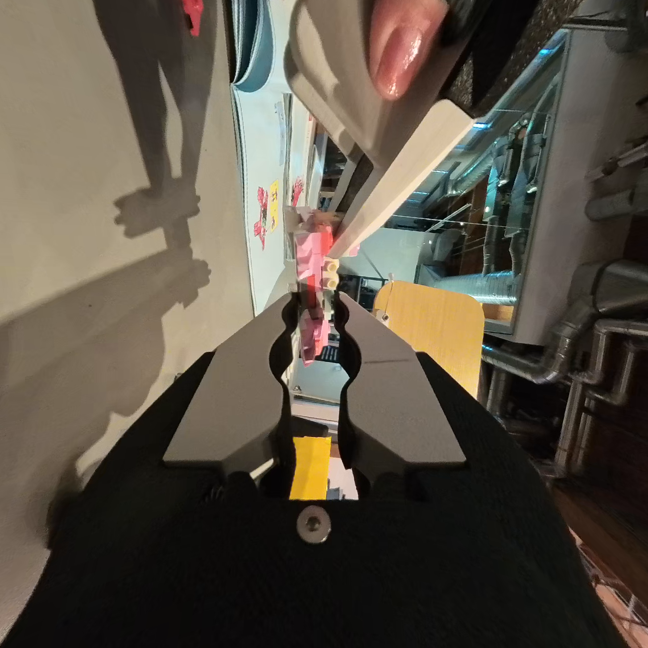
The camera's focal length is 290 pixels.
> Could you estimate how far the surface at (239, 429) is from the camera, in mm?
It's about 71 millimetres away.
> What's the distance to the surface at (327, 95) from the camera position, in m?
Roughly 0.089 metres.
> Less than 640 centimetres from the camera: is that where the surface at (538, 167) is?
Yes
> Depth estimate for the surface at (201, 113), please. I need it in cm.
It's roughly 15.6 centimetres from the lens.
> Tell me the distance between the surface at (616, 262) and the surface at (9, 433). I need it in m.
They're about 3.336 metres apart.
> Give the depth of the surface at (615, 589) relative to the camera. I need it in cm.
Depth: 237.3 centimetres.
